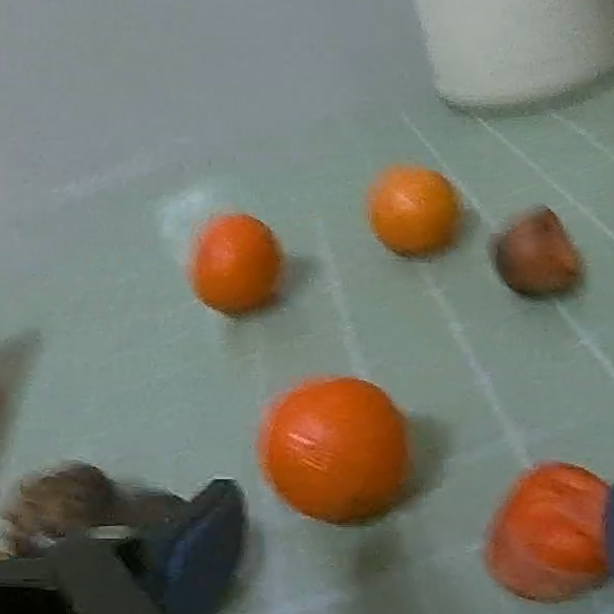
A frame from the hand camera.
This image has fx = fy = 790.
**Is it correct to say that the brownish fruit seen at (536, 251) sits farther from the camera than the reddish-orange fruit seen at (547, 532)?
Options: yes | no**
yes

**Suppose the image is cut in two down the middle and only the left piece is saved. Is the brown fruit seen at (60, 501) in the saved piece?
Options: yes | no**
yes

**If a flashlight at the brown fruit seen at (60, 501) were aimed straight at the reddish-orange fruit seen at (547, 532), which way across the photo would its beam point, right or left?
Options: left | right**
right

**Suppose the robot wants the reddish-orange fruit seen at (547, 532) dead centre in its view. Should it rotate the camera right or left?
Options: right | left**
right

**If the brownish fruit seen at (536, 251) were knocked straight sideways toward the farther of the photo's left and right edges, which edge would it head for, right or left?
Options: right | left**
left

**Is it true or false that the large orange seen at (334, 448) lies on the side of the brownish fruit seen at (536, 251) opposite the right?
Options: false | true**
true

